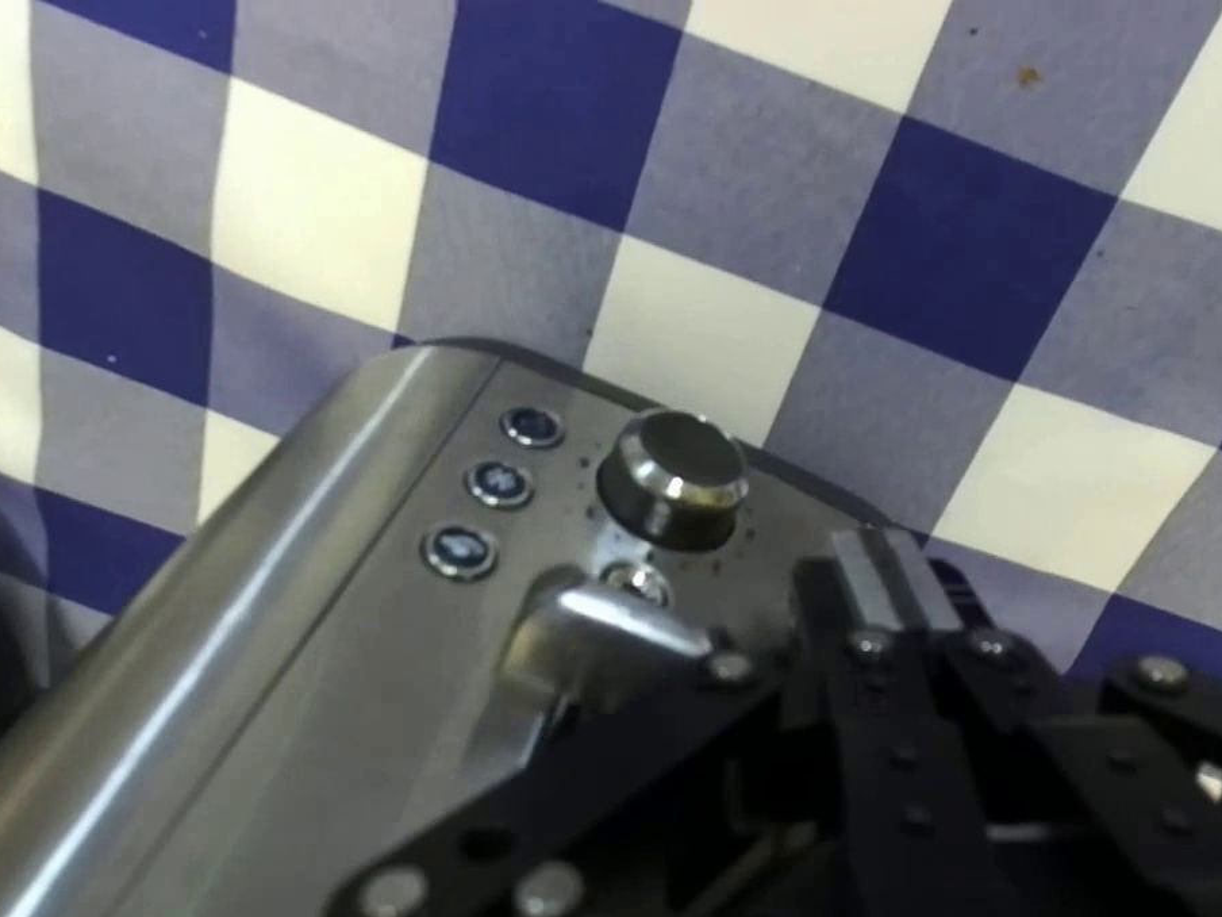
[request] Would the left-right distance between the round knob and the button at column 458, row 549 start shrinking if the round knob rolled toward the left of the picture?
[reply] Yes.
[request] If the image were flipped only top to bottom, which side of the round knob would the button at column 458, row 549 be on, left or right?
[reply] Left.
